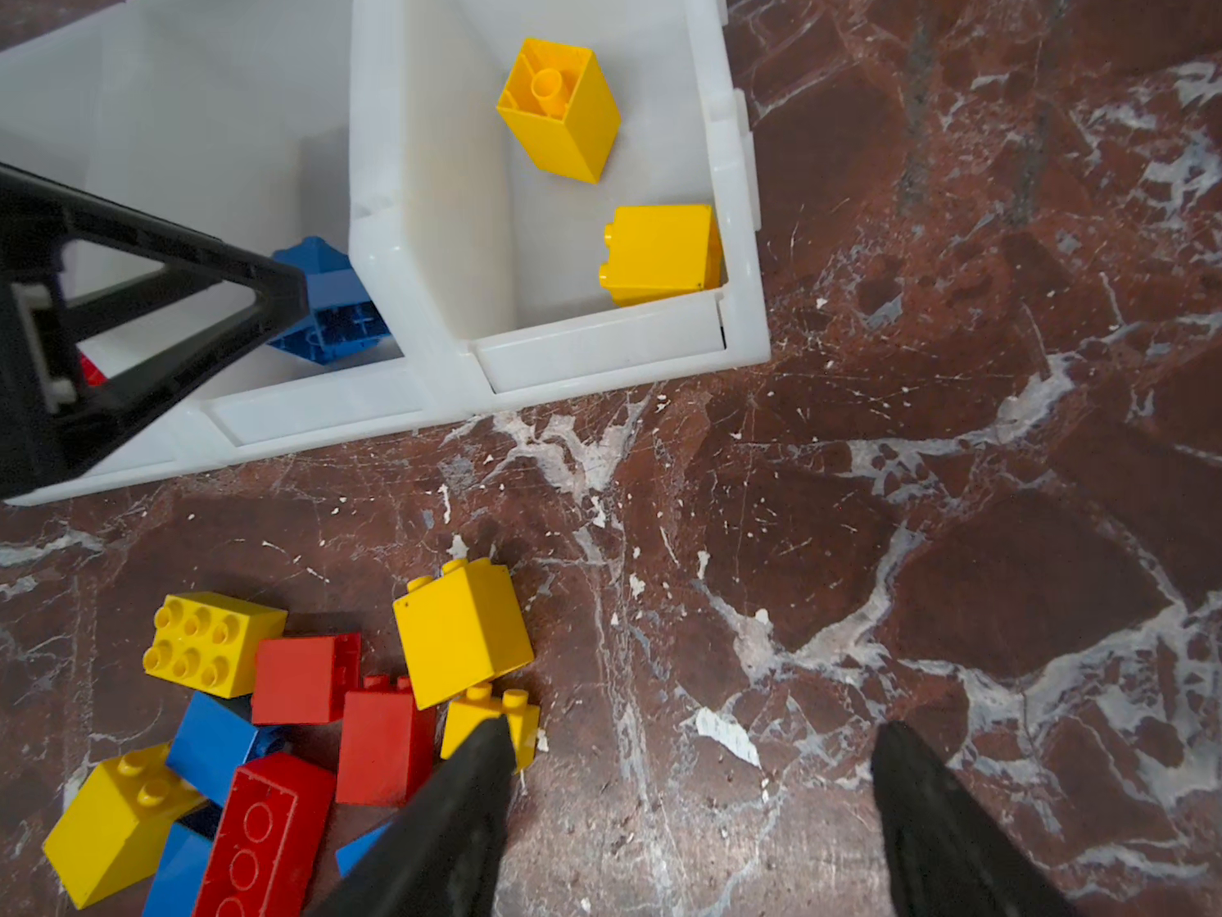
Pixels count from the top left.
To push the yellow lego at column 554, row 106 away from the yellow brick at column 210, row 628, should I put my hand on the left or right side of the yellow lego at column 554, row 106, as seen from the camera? Left
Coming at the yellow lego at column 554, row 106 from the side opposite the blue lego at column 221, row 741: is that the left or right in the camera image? Right
